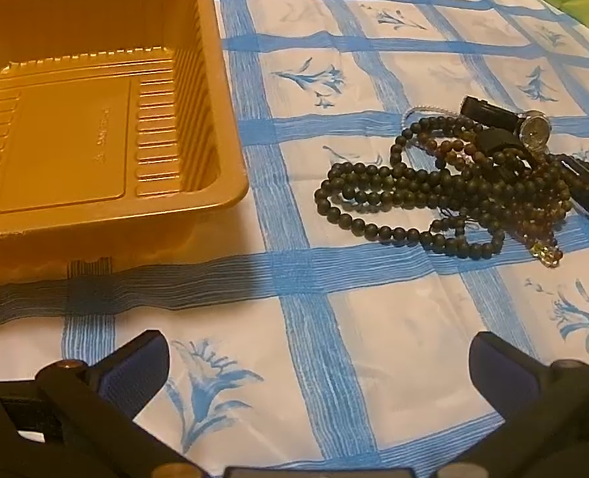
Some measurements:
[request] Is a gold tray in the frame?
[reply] yes
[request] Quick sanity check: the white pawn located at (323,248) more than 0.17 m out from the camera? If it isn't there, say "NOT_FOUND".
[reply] NOT_FOUND
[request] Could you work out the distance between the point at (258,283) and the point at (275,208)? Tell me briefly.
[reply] Somewhere around 0.053 m.
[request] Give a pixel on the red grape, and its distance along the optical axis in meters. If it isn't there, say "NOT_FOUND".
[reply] NOT_FOUND
